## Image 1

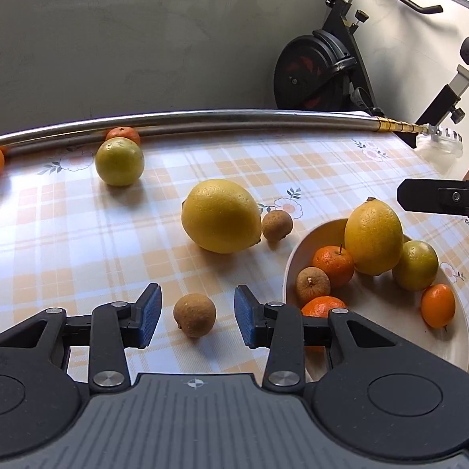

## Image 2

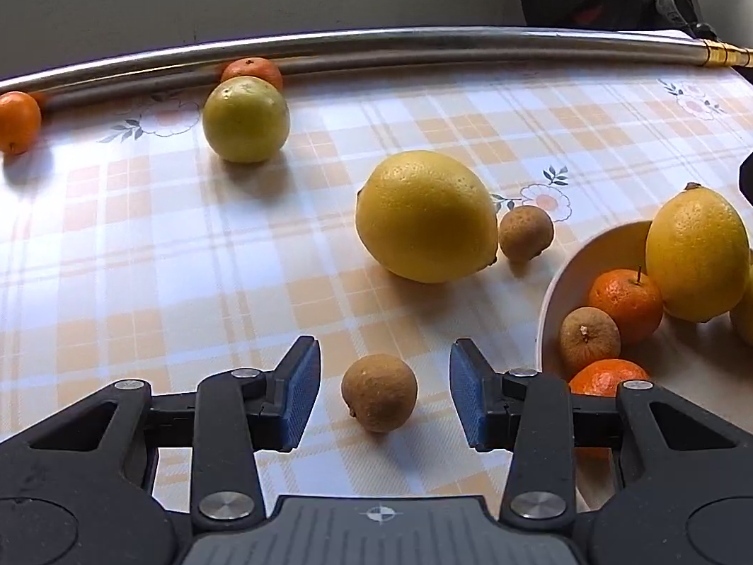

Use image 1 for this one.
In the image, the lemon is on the right.
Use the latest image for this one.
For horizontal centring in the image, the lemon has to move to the left.
